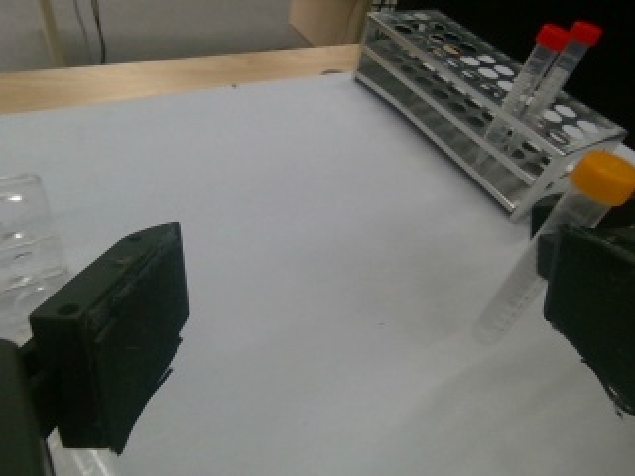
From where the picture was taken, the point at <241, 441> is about 0.207 meters away.
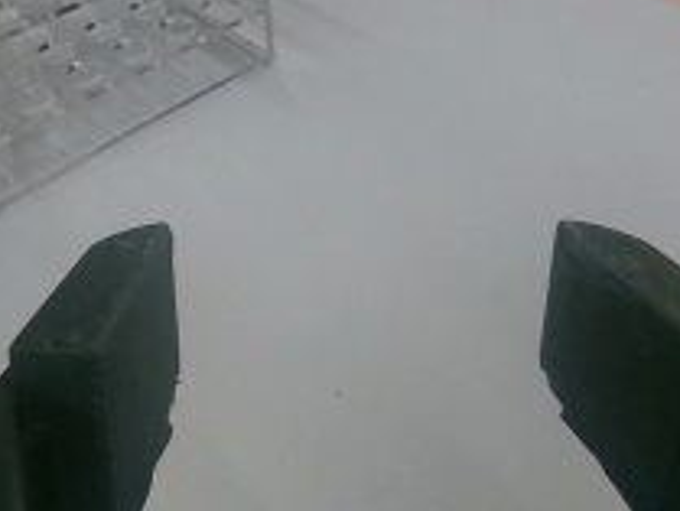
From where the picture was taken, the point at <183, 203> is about 0.283 meters away.
